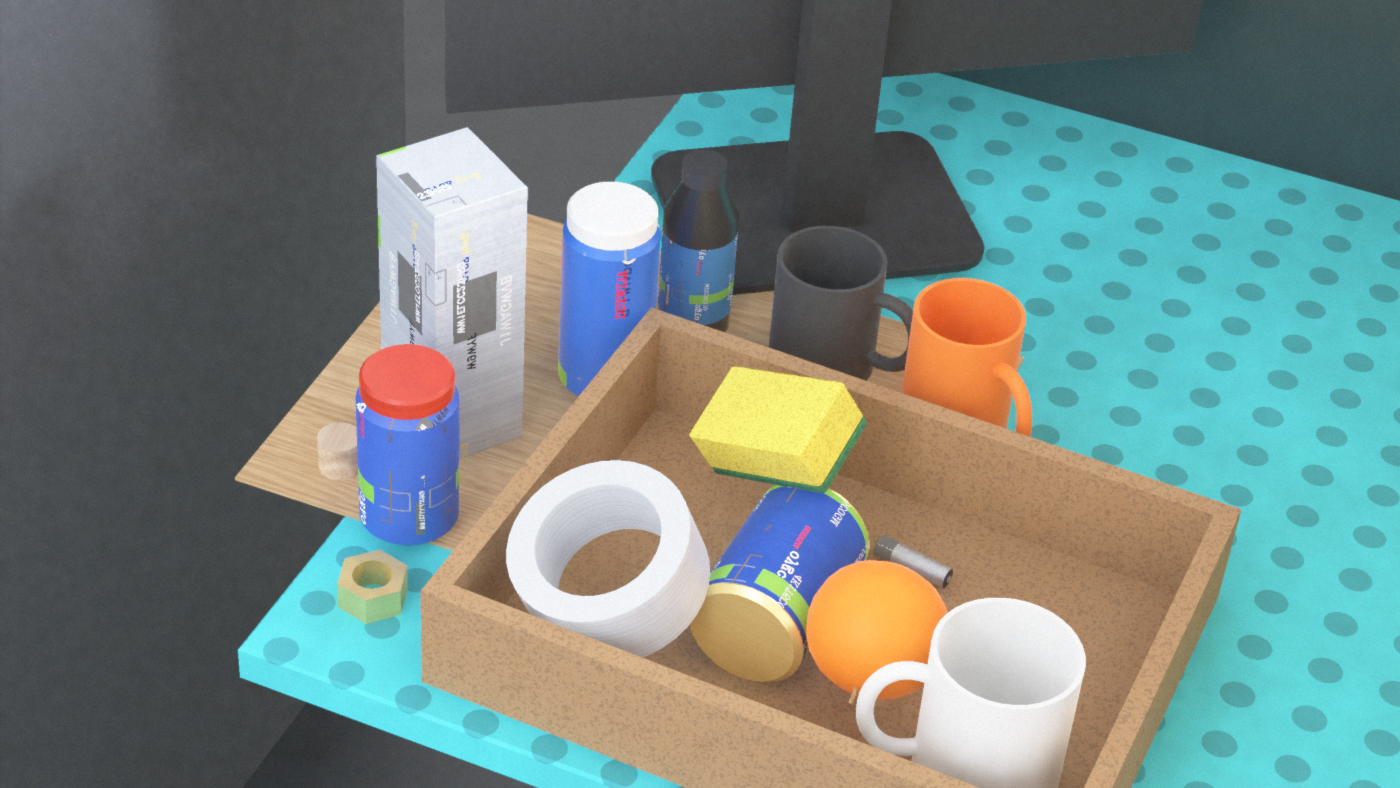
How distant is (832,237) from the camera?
1751 millimetres

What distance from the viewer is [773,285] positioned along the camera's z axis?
1.827m

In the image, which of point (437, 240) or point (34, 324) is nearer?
point (437, 240)

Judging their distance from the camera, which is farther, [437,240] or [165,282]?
[165,282]

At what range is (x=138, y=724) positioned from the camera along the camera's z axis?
7.235 ft

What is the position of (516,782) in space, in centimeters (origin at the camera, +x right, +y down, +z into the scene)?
(-17.6, 37.3, 248.6)

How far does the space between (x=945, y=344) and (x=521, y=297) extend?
0.268 meters

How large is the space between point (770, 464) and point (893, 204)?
0.407m

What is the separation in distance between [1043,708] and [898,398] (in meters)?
0.299

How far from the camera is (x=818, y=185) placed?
1.849 meters

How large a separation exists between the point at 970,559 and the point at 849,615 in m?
0.195

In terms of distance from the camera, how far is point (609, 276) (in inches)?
65.04

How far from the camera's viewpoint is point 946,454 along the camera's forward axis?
1.632 metres

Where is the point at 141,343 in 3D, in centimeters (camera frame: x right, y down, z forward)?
(-43.3, -3.9, 200.6)

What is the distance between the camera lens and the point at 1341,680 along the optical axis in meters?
1.575

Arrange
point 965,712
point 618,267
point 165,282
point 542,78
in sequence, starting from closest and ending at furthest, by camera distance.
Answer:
1. point 965,712
2. point 618,267
3. point 542,78
4. point 165,282

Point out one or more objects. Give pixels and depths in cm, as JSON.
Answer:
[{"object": "nut", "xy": [372, 574], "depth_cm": 158.2}]

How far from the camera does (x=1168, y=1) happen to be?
185.0 cm
